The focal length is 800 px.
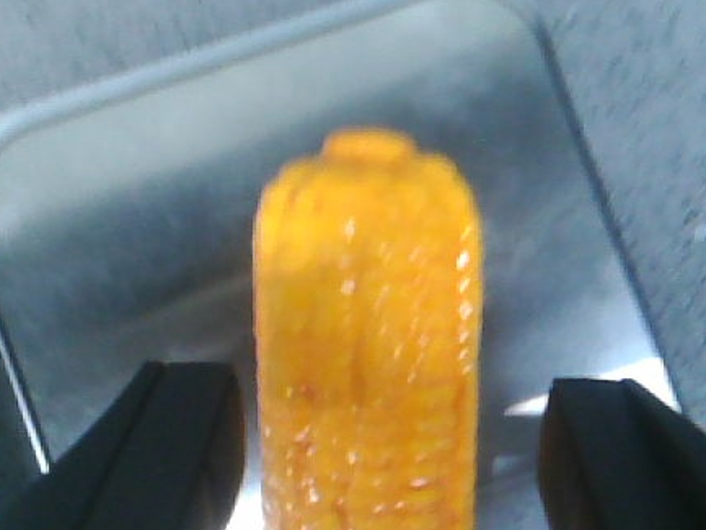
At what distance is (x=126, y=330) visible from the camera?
18.2cm

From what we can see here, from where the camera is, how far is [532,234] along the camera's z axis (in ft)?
0.595

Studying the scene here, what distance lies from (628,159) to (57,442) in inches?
6.38

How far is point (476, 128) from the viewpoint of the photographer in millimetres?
188

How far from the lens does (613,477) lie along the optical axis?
0.294 feet

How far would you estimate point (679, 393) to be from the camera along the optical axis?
0.216 m

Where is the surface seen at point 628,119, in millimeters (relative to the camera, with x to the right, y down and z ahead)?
(78, -41, 222)

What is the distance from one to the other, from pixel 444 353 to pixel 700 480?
0.196 feet

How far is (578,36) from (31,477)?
0.605 feet

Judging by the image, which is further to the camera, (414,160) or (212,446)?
(414,160)

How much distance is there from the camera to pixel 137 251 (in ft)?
0.602

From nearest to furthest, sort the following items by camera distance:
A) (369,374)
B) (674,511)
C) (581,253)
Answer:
(674,511)
(369,374)
(581,253)

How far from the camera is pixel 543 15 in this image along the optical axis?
8.78 inches

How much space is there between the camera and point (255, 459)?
17.2 centimetres

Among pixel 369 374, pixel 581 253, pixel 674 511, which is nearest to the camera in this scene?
pixel 674 511

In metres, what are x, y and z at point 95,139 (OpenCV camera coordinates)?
(-0.058, -0.028, 0.184)

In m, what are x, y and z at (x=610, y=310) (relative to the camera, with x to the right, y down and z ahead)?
(0.059, 0.011, 0.182)

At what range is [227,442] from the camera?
0.106m

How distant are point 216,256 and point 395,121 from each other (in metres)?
0.053

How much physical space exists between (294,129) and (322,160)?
4.3 centimetres

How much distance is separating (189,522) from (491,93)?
134 millimetres

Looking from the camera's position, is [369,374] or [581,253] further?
[581,253]

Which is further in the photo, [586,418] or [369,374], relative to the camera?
[369,374]
